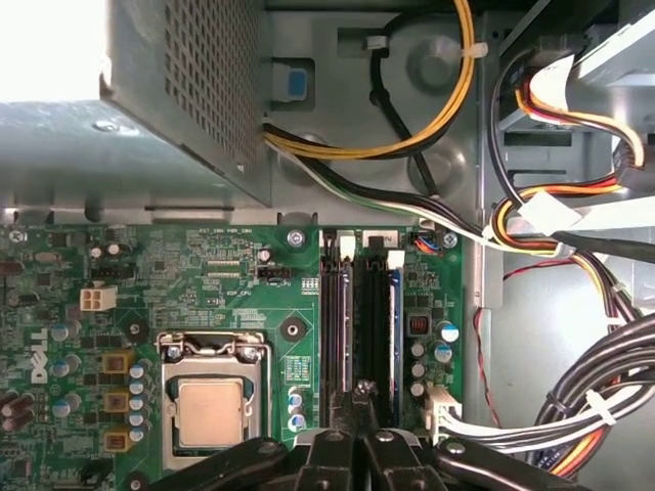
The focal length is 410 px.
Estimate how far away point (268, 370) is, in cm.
18.9
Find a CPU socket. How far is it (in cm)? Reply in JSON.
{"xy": [210, 410], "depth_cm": 18.7}
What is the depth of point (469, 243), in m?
0.20
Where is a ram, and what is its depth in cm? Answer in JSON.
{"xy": [340, 318], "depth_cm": 17.7}
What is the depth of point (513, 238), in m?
0.17
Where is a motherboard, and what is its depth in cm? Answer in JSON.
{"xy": [206, 277], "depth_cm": 19.2}
